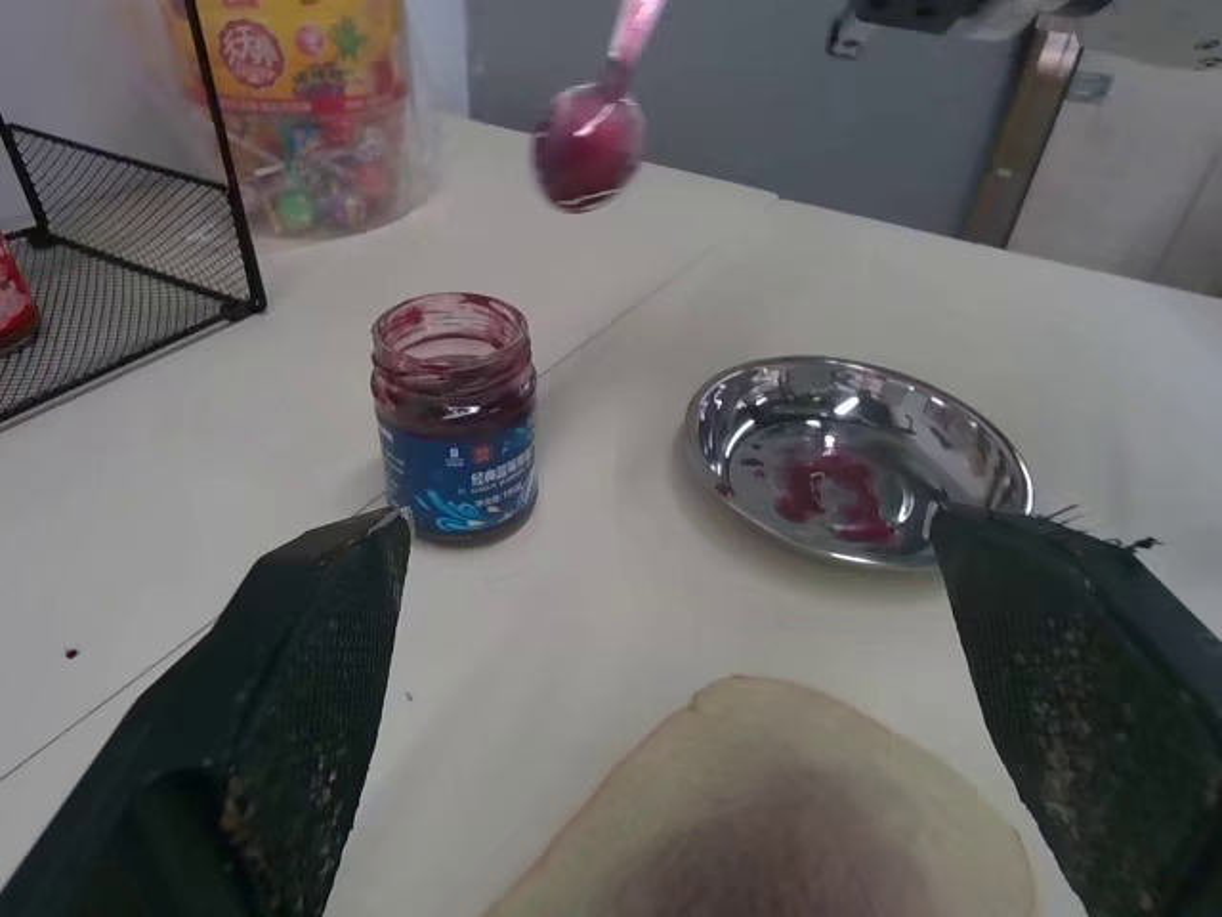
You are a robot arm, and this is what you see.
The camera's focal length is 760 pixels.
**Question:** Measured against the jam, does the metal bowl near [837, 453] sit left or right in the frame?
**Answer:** Right

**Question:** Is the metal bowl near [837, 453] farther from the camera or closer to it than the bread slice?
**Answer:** Farther

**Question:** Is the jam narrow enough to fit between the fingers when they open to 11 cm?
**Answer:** Yes

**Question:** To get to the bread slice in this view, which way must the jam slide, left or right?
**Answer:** Right

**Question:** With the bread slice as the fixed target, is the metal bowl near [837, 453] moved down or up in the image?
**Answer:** Down

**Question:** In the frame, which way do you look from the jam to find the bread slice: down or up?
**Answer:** Down

